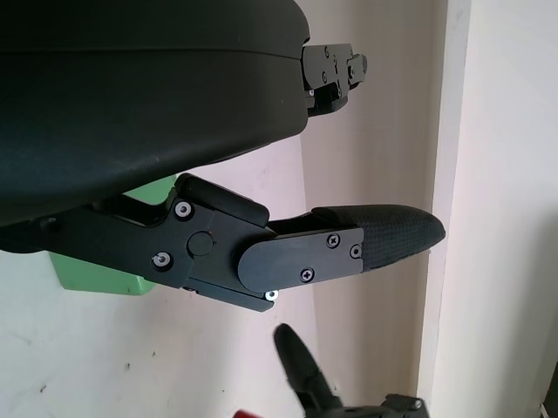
Of the green block seen at (95, 273) and the surface at (350, 193), is the latter farther from the camera? (yes/no)

yes

Is the surface at (17, 380) more remote from the camera than the surface at (389, 177)? (yes/no)

no

What is the true 3D distance from the green block seen at (95, 273) to the surface at (17, 380) (cm)? Reply in plain English.

roughly 5.0 centimetres

Which sits further from the lens, the surface at (214, 369) or the surface at (520, 315)? Reply in plain English.

The surface at (520, 315), I'd say.

